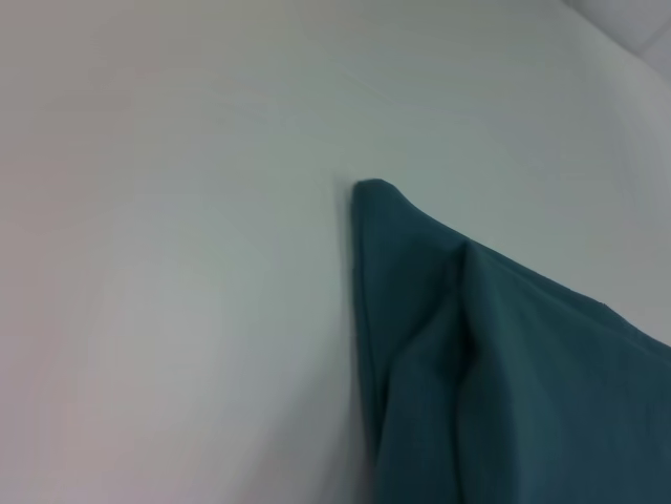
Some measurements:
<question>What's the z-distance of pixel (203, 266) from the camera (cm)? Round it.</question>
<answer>About 24 centimetres.</answer>
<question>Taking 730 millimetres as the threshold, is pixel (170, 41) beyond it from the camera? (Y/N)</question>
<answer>N.</answer>
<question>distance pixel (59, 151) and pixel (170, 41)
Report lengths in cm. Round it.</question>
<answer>About 11 centimetres.</answer>
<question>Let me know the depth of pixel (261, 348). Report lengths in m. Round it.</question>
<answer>About 0.23 metres.</answer>
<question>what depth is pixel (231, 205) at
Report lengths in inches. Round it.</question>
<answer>About 10 inches.</answer>
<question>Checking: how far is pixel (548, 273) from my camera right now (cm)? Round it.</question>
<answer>About 39 centimetres.</answer>
